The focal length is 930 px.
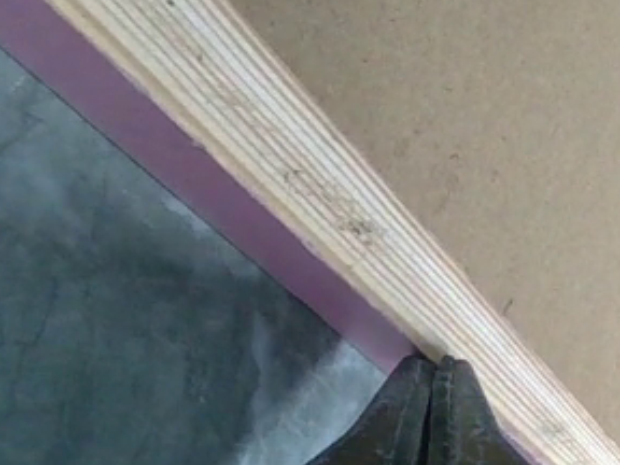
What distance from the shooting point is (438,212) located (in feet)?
0.531

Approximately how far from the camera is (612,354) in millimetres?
212

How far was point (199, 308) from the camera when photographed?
0.452 ft

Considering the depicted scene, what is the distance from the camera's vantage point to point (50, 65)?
0.374ft

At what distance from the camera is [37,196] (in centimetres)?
11.9

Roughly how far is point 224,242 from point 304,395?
0.032 meters

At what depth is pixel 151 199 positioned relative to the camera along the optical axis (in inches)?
5.12

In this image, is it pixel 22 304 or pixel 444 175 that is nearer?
pixel 22 304

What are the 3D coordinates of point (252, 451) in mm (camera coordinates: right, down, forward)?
(-8, 34, 149)

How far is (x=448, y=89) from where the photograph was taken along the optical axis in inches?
6.27

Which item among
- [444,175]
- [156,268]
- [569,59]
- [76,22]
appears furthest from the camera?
[569,59]

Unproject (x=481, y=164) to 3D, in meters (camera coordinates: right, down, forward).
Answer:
(0.032, -0.012, 0.168)

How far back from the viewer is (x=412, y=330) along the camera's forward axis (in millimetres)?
146

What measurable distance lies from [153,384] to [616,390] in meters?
0.126

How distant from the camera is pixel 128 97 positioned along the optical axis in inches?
4.56

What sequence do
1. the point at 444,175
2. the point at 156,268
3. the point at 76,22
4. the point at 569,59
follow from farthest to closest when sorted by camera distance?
the point at 569,59 → the point at 444,175 → the point at 156,268 → the point at 76,22

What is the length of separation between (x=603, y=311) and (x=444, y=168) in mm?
69

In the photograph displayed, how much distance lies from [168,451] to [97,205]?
0.123ft

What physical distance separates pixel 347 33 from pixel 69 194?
0.155 feet

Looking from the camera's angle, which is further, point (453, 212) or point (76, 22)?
point (453, 212)

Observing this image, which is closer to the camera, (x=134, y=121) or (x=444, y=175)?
(x=134, y=121)

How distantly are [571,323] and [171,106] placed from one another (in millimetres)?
115

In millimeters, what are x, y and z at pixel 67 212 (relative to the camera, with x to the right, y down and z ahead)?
(-29, -2, 122)
